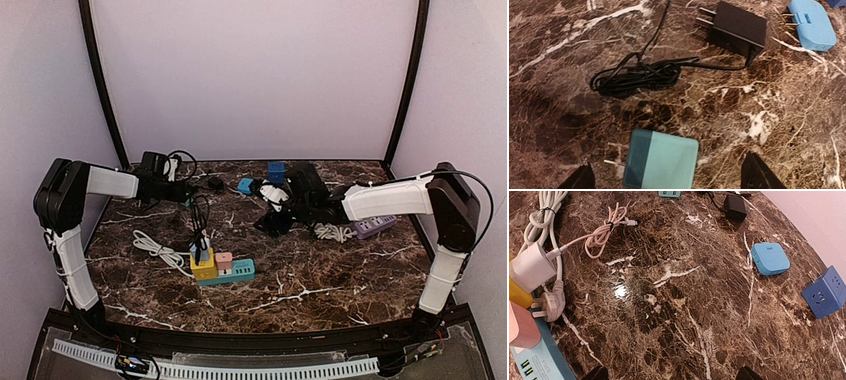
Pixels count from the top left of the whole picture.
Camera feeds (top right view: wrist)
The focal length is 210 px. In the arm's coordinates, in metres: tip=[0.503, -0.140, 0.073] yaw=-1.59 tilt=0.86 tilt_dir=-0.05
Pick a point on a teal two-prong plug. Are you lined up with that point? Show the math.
Teal two-prong plug: at (660, 162)
Spot straight below the gripper: (654, 171)
Gap right in the picture: about 0.003 m
Gap up in the picture: about 0.006 m
Picture right, in the arm's axes = (cos(yaw), sin(yaw)) = (cos(-1.59), sin(-1.59)) = (-0.019, -1.000)
Picture up, in the arm's axes = (-sin(yaw), cos(yaw)) = (1.000, -0.019)
Move = gap right * picture right + gap up * picture up = 0.003 * (-0.019, -1.000) + 0.006 * (1.000, -0.019) = (0.006, -0.003) m
Target = tip + move = (0.503, -0.140) + (0.006, -0.003) = (0.509, -0.143) m
Length of the move = sqrt(0.006^2 + (-0.003)^2) = 0.007 m
Lined up (within 0.02 m)? 0.007 < 0.02, so yes
